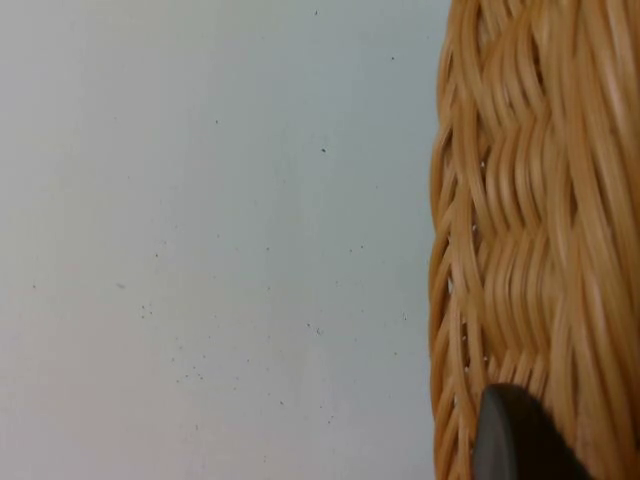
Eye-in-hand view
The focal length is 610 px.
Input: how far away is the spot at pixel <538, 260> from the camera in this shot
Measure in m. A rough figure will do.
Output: 0.11 metres
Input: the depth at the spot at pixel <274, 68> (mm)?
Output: 268 millimetres
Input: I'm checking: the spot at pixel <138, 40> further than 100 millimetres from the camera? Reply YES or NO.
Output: YES
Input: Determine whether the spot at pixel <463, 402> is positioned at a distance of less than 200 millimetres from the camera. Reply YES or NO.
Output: YES
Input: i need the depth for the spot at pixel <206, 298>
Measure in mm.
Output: 263 millimetres
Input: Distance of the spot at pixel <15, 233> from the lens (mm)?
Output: 234 millimetres
